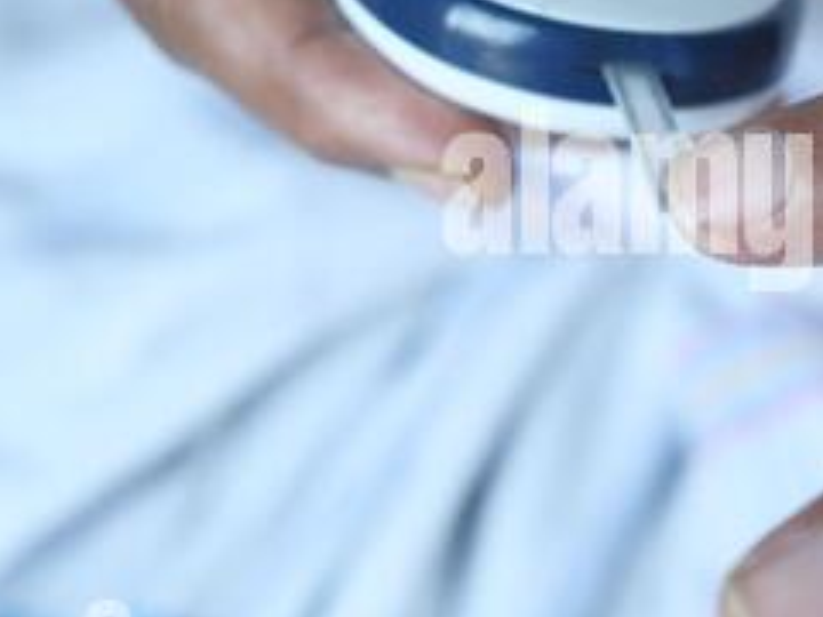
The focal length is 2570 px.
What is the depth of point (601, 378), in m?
0.33
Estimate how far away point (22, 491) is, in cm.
31.6
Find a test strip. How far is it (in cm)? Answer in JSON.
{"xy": [646, 118], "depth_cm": 27.6}
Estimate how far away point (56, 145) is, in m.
0.35
